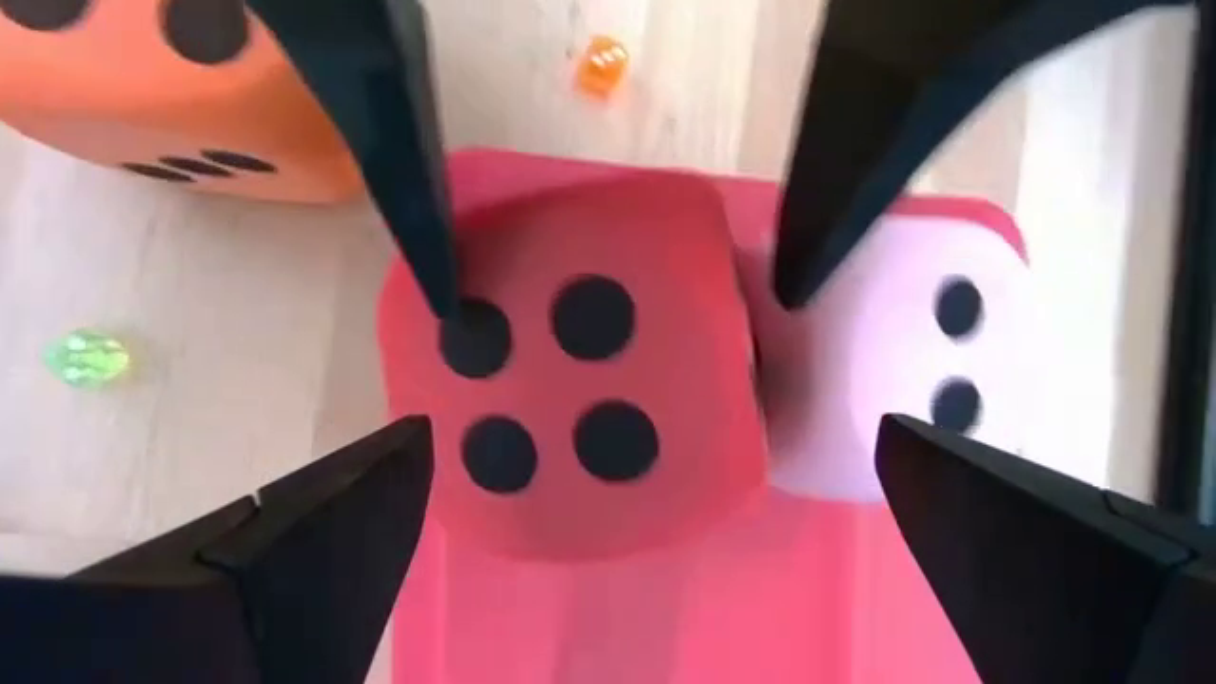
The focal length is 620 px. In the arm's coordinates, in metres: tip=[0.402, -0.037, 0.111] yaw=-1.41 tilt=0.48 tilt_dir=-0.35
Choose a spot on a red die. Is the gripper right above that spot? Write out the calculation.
Red die: at (580, 386)
Where the gripper would land: (647, 438)
Gap right in the picture ≈ -0.013 m
Gap up in the picture ≈ 0.010 m
Picture right, in the arm's axes = (cos(yaw), sin(yaw)) = (cos(-1.41), sin(-1.41)) = (0.160, -0.987)
Picture up, in the arm's axes = (-sin(yaw), cos(yaw)) = (0.987, 0.160)
Move = gap right × picture right + gap up × picture up = -0.013 × (0.160, -0.987) + 0.010 × (0.987, 0.160) = (0.008, 0.014) m
New position = tip + move = (0.402, -0.037) + (0.008, 0.014) = (0.410, -0.023) m
Length of the move = √(0.008² + 0.014²) = 0.016 m
Lined up (within 0.02 m)? 0.016 < 0.02, so yes
